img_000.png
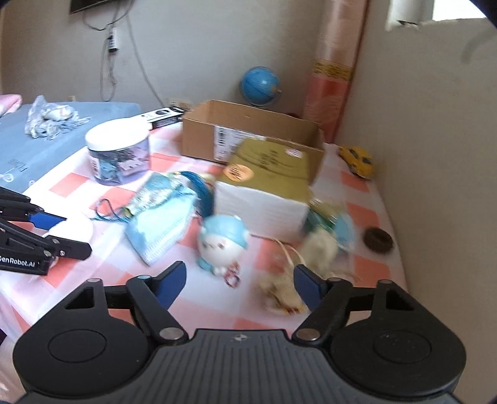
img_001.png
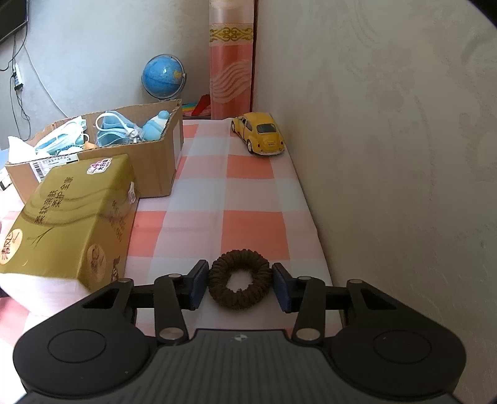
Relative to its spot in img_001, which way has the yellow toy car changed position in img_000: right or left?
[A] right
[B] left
A
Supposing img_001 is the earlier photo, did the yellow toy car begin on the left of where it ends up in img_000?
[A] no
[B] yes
B
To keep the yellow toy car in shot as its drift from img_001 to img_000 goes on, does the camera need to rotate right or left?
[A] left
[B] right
B
